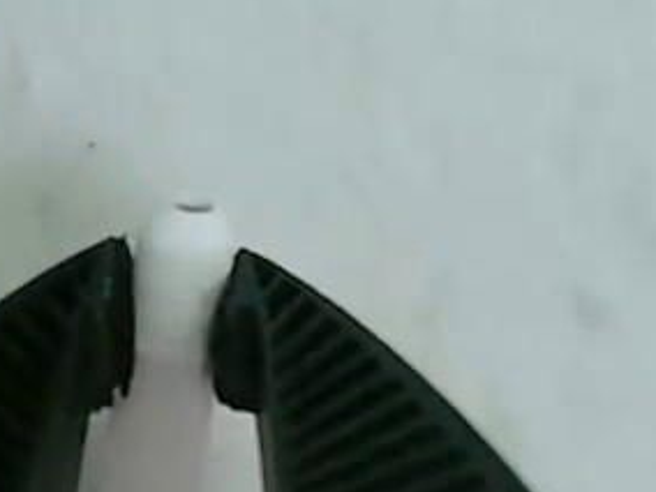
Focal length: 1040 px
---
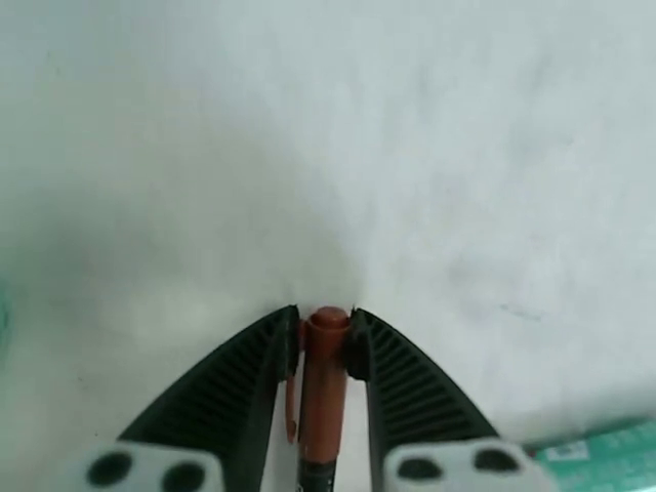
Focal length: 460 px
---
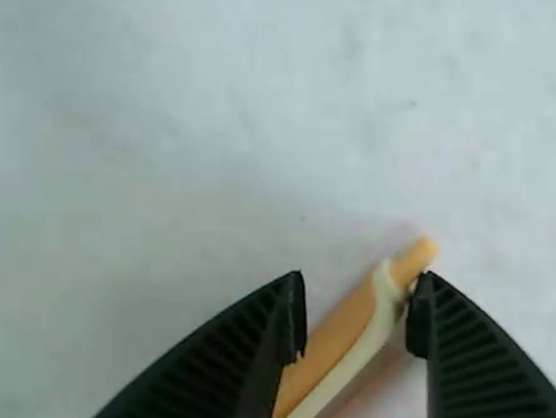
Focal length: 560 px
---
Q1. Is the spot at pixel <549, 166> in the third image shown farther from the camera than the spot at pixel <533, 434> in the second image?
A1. No.

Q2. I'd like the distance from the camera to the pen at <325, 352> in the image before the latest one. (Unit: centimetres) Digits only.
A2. 12.7

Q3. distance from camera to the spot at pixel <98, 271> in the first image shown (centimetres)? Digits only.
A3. 12.9

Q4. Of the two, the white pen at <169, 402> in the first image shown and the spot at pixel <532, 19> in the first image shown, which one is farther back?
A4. spot at pixel <532, 19> in the first image shown

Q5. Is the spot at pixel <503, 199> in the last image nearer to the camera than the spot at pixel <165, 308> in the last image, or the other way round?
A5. spot at pixel <503, 199> in the last image

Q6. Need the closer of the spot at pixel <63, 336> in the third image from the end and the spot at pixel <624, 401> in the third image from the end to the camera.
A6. spot at pixel <63, 336> in the third image from the end

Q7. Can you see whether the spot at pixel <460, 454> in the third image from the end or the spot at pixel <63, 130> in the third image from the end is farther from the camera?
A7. spot at pixel <63, 130> in the third image from the end

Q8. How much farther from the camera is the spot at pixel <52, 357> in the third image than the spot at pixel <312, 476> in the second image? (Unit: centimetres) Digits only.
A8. 2.8

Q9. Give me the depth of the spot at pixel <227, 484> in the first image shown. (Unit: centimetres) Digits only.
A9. 18.9

